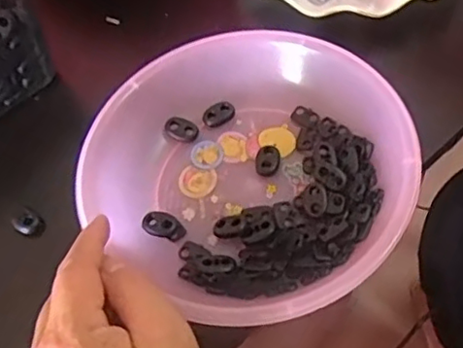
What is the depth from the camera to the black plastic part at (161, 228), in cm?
37.6
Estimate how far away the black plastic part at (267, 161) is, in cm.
39.5
